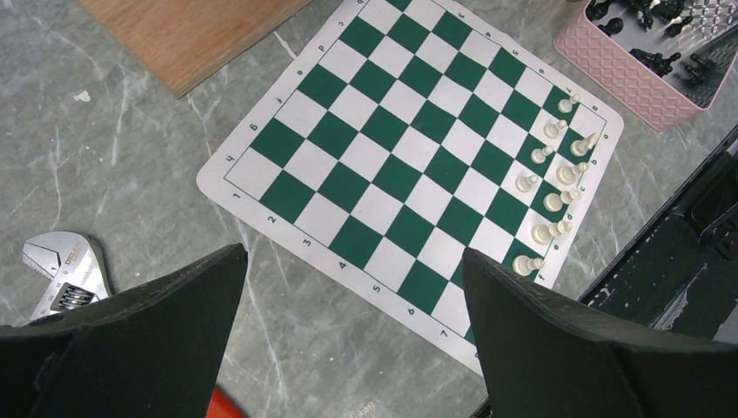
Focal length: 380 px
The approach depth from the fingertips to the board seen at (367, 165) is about 18.0 centimetres.
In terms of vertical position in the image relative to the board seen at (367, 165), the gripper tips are further down.
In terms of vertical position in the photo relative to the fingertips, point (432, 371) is further down.
